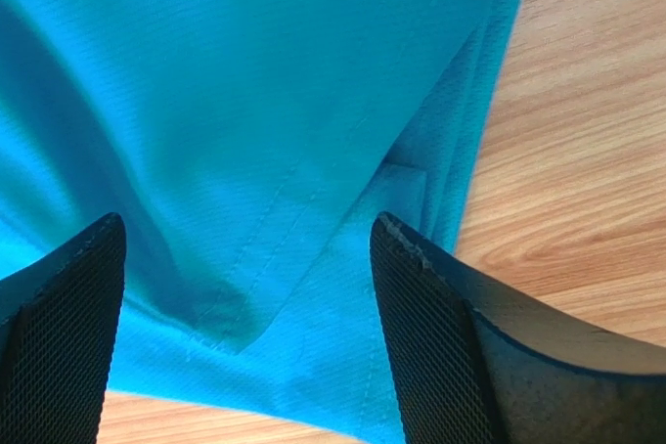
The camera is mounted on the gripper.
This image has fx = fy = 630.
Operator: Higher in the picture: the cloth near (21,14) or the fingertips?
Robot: The cloth near (21,14) is higher in the picture.
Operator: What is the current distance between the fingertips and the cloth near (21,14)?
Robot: Measured from the fingertips, the cloth near (21,14) is 7.3 cm away.
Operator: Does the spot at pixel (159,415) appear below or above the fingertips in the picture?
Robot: In the picture, the spot at pixel (159,415) is below the fingertips.
